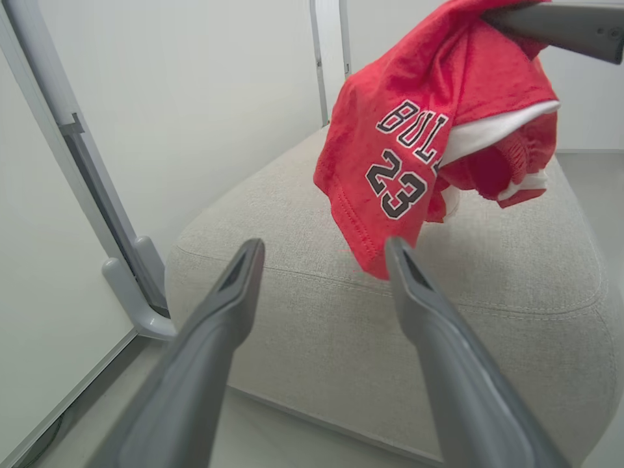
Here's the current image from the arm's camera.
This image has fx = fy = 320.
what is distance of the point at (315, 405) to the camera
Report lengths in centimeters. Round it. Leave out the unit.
42
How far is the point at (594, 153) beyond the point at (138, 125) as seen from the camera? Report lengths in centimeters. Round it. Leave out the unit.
55
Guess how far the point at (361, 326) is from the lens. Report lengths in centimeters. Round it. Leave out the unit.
32
